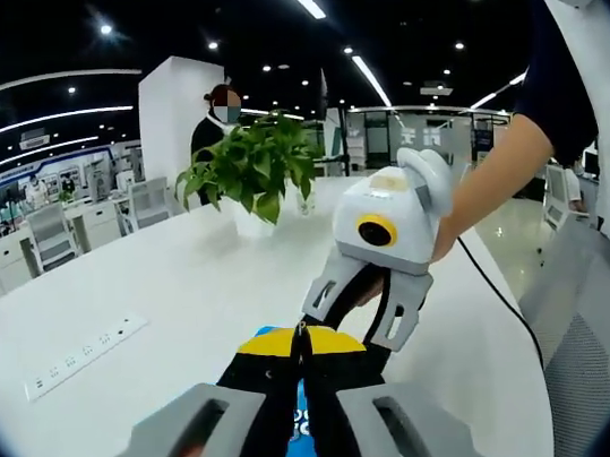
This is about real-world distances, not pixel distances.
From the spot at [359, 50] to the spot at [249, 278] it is 4326 mm.
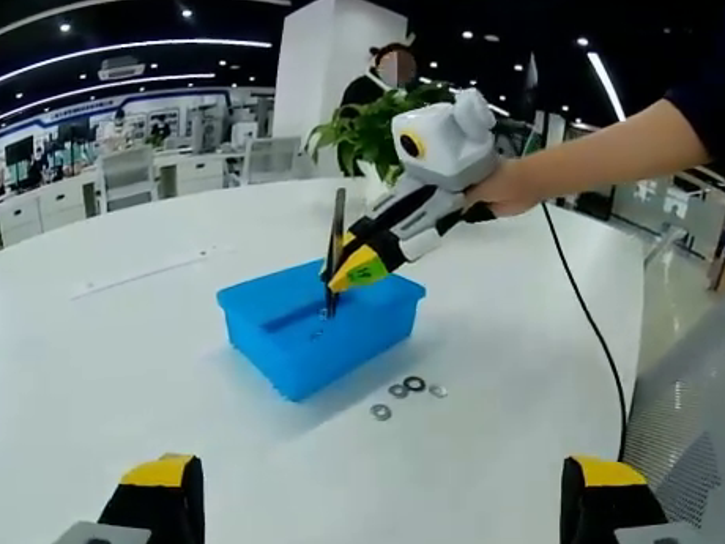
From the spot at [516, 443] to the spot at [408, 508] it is 102 mm.
